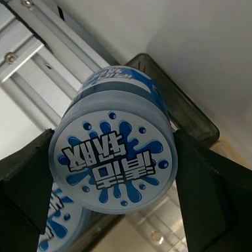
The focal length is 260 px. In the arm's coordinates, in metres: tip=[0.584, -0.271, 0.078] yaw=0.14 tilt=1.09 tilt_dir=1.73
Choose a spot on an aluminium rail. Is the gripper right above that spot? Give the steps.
Aluminium rail: at (4, 42)
Going straight down, the gripper lands at: (114, 135)
Error right in the image ~ -0.122 m
Error up in the image ~ 0.108 m
Image right, in the arm's axes = (cos(yaw), sin(yaw)) = (cos(0.14), sin(0.14)) = (0.990, 0.140)
Image up, in the arm's axes = (-sin(yaw), cos(yaw)) = (-0.140, 0.990)
Move = error right * image right + error up * image up = -0.122 * (0.990, 0.140) + 0.108 * (-0.140, 0.990) = (-0.136, 0.090) m
New position = tip + move = (0.584, -0.271) + (-0.136, 0.090) = (0.448, -0.181) m
Length of the move = sqrt((-0.136)**2 + 0.090**2) = 0.163 m
Lined up (within 0.02 m)? 0.163 >= 0.02, so no
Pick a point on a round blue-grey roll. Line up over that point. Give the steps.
Round blue-grey roll: at (115, 161)
Going straight down, the gripper lands at: (114, 135)
Error right in the image ~ 0.002 m
Error up in the image ~ -0.014 m
Image right, in the arm's axes = (cos(yaw), sin(yaw)) = (cos(0.14), sin(0.14)) = (0.990, 0.140)
Image up, in the arm's axes = (-sin(yaw), cos(yaw)) = (-0.140, 0.990)
Move = error right * image right + error up * image up = 0.002 * (0.990, 0.140) + (-0.014) * (-0.140, 0.990) = (0.004, -0.014) m
New position = tip + move = (0.584, -0.271) + (0.004, -0.014) = (0.588, -0.285) m
Length of the move = sqrt(0.004**2 + (-0.014)**2) = 0.015 m
Lined up before moving (within 0.02 m)? 0.015 < 0.02, so yes
